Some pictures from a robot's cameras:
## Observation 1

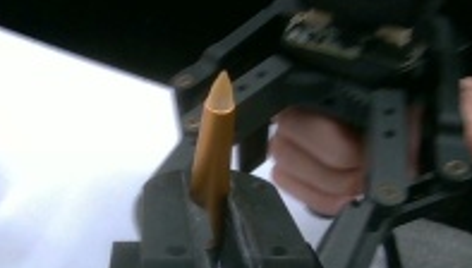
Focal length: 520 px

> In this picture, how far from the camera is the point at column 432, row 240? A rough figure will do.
1.58 metres.
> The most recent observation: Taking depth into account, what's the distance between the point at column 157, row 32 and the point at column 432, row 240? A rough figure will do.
1.06 metres.
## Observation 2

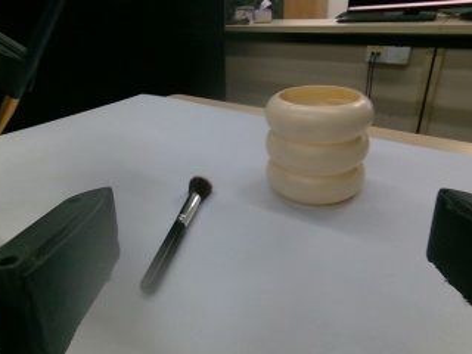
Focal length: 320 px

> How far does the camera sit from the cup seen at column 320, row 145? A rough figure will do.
0.28 metres.
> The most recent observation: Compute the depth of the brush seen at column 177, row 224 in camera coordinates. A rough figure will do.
0.29 metres.
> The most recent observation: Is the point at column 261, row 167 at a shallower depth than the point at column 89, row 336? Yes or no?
No.
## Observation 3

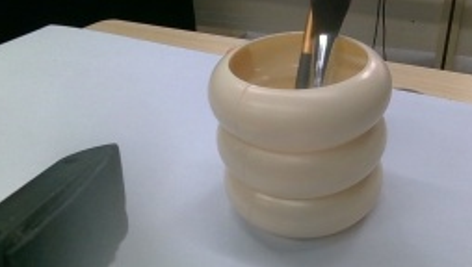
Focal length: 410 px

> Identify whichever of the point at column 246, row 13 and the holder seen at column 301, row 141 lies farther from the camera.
The point at column 246, row 13.
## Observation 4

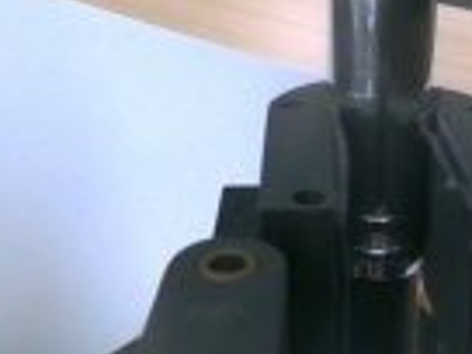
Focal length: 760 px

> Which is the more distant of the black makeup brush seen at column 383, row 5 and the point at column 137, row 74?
The point at column 137, row 74.
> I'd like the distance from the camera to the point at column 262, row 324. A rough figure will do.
0.06 metres.
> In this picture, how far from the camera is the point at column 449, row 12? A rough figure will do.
0.40 metres.
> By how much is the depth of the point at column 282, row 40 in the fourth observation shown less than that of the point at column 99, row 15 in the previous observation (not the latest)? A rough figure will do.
0.74 metres.
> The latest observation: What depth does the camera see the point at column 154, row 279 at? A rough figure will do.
0.28 metres.
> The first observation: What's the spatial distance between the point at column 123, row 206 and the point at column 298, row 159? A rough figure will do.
0.16 metres.
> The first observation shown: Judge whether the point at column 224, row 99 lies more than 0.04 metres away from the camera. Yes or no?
Yes.
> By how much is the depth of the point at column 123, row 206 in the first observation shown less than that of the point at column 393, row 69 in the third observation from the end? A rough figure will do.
1.02 metres.
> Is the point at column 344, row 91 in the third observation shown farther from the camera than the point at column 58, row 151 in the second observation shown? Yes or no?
No.
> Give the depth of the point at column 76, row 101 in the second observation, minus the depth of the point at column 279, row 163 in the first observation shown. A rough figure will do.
0.72 metres.
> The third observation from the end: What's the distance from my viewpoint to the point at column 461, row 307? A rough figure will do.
0.20 metres.
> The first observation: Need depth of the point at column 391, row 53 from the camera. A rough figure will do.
0.20 metres.
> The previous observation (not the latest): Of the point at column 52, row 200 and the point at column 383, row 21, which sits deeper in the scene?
The point at column 383, row 21.
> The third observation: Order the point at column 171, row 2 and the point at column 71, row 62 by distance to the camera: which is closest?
The point at column 71, row 62.
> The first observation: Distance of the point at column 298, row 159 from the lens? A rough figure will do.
0.25 metres.
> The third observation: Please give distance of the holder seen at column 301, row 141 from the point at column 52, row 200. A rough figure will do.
0.14 metres.
